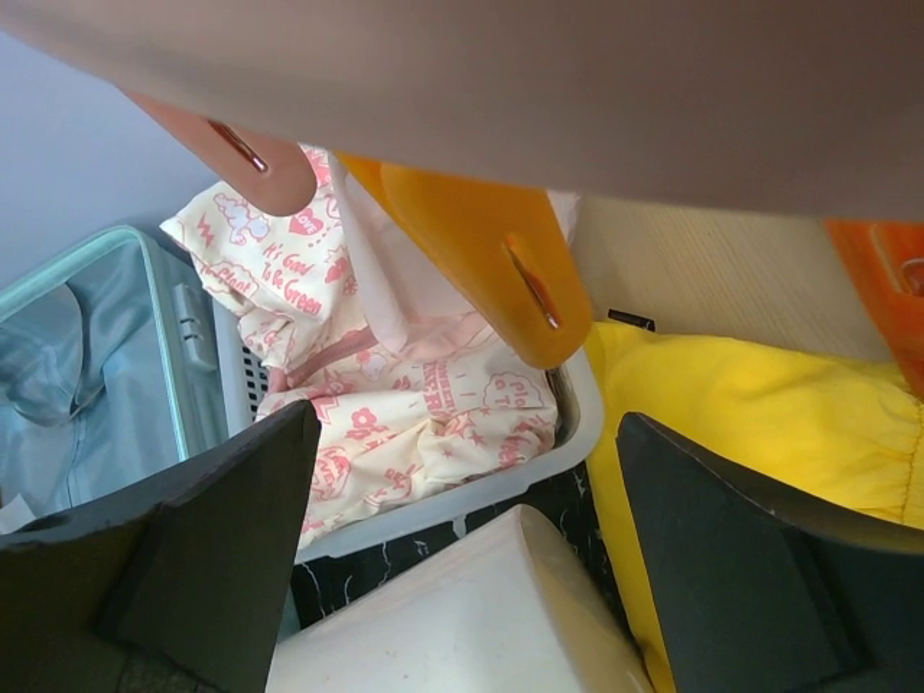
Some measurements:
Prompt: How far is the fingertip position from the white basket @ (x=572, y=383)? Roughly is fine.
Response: Approximately 22 cm.

